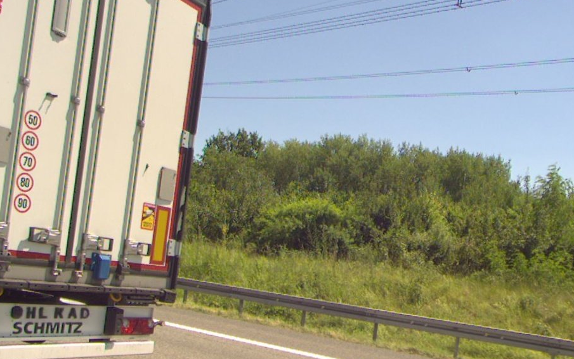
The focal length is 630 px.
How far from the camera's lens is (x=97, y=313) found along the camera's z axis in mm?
5796

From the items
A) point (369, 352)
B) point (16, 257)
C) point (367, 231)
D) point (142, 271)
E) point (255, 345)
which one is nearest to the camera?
point (16, 257)

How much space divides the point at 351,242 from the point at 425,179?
3454 centimetres

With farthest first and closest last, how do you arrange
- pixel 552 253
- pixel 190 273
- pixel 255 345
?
pixel 552 253 > pixel 255 345 > pixel 190 273

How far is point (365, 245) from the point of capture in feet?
80.8

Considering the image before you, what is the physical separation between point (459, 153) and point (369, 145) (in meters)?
15.1

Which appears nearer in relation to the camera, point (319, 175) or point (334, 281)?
point (334, 281)

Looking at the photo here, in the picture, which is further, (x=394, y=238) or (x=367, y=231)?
(x=367, y=231)

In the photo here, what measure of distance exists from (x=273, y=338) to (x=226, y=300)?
690cm

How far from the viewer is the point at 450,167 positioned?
67.9 meters

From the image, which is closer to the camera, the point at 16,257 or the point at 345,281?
the point at 16,257

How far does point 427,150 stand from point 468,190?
57.4ft

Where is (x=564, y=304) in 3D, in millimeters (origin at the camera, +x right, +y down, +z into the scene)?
(7384, 3173, 15998)

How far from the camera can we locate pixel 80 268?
4242mm

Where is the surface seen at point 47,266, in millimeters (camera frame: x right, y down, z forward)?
(-1511, 535, 4012)

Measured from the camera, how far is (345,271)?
66.8 feet

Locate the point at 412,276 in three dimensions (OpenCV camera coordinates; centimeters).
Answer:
(399, 294, 1941)

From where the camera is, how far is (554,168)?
22656mm

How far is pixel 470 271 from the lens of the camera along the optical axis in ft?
71.5

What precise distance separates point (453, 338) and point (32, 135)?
13072 mm

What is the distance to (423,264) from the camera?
22.2m

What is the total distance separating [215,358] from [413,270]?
1195cm

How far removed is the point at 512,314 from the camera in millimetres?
15847
